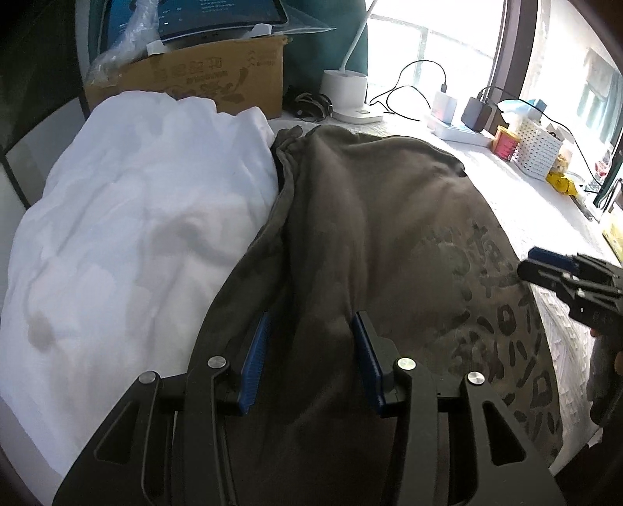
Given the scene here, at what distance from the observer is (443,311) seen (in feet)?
0.413

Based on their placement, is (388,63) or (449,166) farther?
(388,63)

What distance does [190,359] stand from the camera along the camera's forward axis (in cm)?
9.2

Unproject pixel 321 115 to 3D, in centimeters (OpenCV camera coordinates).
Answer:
(1.5, -19.3, 28.8)

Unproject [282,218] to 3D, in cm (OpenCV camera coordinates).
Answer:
(-1.6, -2.3, 13.9)

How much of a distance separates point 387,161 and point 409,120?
0.265m

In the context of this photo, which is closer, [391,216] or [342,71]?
[391,216]

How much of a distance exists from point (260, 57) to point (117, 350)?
0.321 metres

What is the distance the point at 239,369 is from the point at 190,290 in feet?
0.193

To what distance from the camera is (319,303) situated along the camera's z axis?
0.106 meters

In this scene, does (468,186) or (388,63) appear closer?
(468,186)

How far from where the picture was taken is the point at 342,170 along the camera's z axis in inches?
7.11

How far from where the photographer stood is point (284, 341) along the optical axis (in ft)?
0.353

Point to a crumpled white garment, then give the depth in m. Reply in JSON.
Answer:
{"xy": [136, 217], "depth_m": 0.127}

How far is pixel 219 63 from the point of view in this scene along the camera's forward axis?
0.197 m

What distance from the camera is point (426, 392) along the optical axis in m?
0.060

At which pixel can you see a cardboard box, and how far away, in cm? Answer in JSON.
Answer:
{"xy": [218, 74], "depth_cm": 20.7}

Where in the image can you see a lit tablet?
(203, 15)

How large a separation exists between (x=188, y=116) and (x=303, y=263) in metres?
0.174

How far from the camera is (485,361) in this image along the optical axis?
0.351 feet
